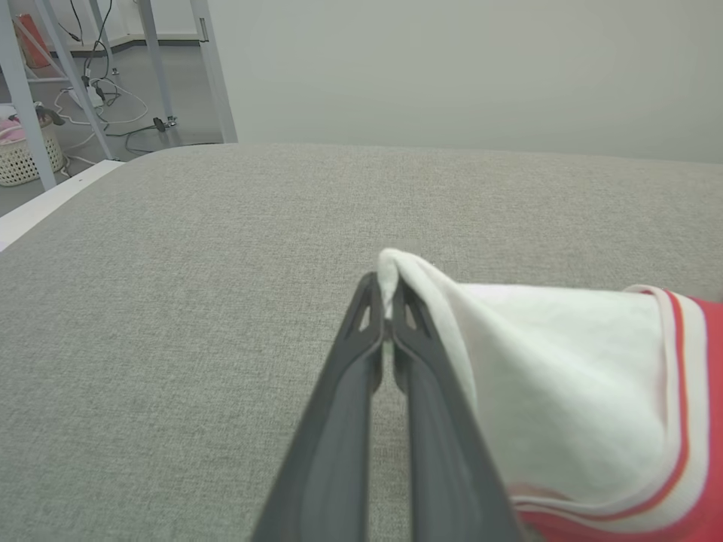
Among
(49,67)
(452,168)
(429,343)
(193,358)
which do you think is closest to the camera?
(429,343)

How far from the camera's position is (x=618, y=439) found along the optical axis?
0.10m

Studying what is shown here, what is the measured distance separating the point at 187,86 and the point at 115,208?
197.8 centimetres

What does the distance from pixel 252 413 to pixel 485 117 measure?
0.60 meters

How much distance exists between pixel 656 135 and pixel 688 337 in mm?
651

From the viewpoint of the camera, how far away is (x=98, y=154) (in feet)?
4.08

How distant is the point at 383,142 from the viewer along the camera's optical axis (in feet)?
2.17

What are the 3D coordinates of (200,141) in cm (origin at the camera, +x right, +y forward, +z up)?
(-60.8, 138.6, 49.5)

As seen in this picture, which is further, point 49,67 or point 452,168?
point 49,67

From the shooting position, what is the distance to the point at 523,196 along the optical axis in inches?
12.44

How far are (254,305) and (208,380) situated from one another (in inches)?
2.05

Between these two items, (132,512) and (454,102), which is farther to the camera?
(454,102)

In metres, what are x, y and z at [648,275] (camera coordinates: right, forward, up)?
(0.194, 0.239, -0.003)

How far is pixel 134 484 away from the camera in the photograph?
161 mm

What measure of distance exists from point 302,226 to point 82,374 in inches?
6.47

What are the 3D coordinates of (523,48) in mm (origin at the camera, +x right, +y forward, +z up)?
(246, 531, 338)

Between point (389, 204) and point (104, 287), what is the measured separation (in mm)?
216

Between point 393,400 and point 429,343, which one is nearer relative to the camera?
point 429,343

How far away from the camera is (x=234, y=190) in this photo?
0.34 metres

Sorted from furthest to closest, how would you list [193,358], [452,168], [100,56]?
[100,56]
[452,168]
[193,358]

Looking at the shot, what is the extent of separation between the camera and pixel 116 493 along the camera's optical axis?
15.9 centimetres

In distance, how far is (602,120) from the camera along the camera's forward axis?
58.0 centimetres

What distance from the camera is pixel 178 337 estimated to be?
214mm
